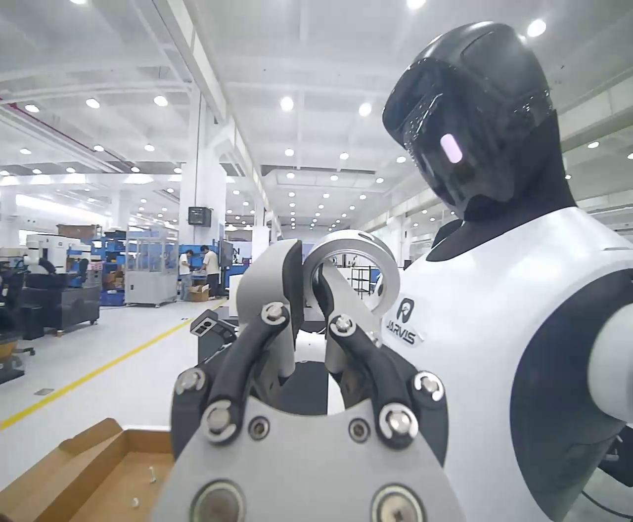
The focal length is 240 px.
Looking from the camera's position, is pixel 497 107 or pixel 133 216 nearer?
pixel 497 107

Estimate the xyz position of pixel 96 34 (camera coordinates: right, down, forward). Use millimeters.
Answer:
(-3337, -3607, 3223)

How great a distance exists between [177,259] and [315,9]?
227.18 inches

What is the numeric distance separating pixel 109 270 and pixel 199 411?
7.622m

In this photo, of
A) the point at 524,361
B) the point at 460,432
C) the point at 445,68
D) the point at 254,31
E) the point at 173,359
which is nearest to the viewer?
the point at 524,361

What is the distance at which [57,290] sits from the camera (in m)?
3.268

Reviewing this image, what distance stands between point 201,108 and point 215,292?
4.518 metres

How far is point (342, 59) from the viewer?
3.947m

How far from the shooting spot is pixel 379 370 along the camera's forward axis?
7.3 cm

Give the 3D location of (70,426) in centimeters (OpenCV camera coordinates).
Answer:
(-170.9, 116.0, 152.3)

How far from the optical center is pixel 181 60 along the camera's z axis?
148.38 inches

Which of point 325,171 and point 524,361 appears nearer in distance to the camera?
point 524,361

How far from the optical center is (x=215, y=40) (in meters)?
3.671

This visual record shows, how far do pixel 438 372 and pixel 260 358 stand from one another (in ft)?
0.736

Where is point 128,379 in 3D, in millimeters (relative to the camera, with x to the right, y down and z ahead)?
(-1799, 1149, 2266)

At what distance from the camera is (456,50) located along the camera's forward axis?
0.236 metres

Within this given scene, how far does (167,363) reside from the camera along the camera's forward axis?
2.705 meters

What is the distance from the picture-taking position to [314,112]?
202.96 inches

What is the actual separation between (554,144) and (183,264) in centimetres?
681.4

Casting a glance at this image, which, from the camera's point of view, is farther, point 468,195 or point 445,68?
point 468,195

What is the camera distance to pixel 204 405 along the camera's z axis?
0.229 feet

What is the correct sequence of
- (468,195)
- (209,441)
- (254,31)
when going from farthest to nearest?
(254,31), (468,195), (209,441)

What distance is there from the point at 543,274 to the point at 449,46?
0.257m
